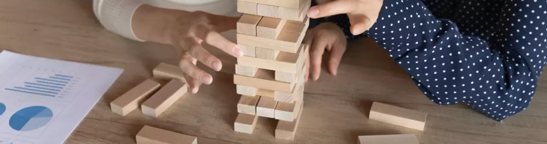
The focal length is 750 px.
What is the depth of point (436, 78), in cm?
92.9
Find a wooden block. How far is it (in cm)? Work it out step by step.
Pixel: (279, 62)
Endpoints: (238, 64), (305, 58)
Size in the image = sqrt((305 - 238)**2 + (64 - 58)**2) = 67 px
Actual size ~ 7.6 cm
Depth = focal length * actual size / size in the image = 750 * 7.6 / 67 = 85.1 cm
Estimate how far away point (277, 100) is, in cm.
90.3
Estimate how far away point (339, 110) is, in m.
0.958
